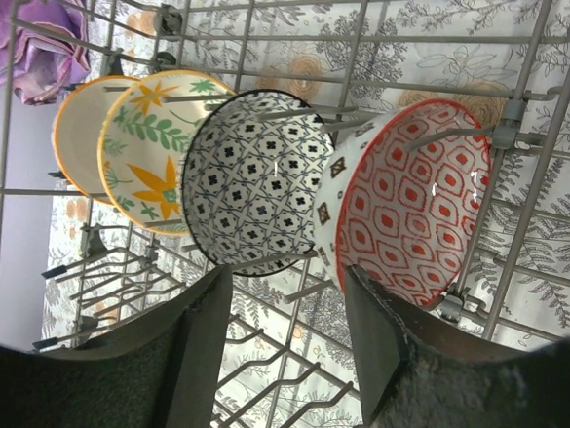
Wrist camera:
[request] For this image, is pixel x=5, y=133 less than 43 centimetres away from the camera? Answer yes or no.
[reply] yes
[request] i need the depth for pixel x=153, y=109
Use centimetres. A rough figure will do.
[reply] About 30 centimetres from the camera.
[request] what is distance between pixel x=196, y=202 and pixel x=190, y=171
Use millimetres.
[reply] Around 20 millimetres.
